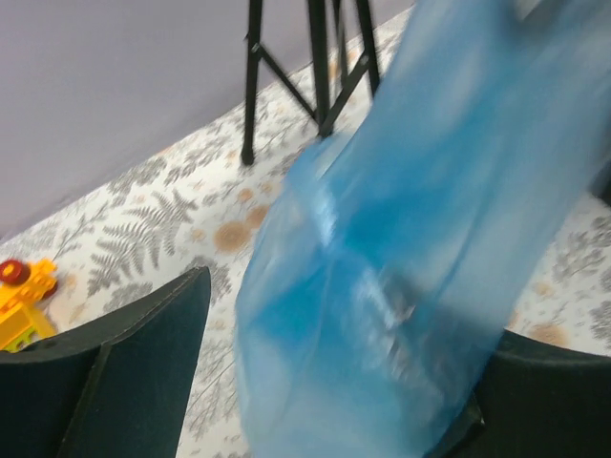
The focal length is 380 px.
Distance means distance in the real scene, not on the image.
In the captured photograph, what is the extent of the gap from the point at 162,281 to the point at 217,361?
11.1cm

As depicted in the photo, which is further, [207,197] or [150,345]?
[207,197]

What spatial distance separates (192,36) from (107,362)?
1.542ft

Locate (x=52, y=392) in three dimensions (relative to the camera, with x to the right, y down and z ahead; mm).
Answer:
(-36, 24, 55)

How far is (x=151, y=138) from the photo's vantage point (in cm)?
50.4

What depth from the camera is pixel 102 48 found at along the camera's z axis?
0.40 meters

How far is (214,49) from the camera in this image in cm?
47.7

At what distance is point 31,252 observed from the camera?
454mm

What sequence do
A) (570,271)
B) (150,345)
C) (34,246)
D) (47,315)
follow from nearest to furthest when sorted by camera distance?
(150,345), (570,271), (47,315), (34,246)

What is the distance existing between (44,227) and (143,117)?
188 mm

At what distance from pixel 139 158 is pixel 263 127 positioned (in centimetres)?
17.4

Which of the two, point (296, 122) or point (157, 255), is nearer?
point (157, 255)

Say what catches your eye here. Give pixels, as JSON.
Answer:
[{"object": "bag", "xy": [401, 259]}]

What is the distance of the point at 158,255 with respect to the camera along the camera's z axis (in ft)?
1.41

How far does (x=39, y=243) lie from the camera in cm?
45.8

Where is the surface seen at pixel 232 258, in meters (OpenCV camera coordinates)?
(-0.072, 0.028, 0.415)

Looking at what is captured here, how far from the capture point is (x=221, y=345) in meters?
0.37

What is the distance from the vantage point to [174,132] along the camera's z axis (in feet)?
1.70
